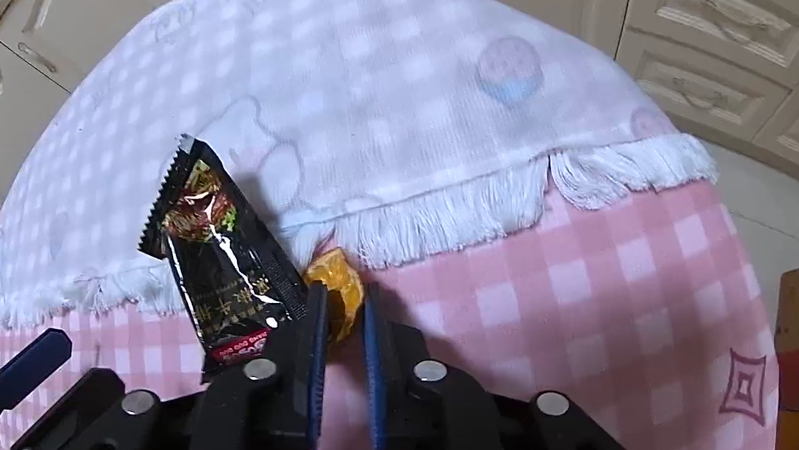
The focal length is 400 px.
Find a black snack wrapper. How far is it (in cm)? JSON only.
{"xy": [221, 262], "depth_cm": 13.5}
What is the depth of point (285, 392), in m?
0.08
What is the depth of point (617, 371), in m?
0.09
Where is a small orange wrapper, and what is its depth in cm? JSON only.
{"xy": [340, 291], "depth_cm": 12.5}
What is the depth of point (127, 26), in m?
0.96
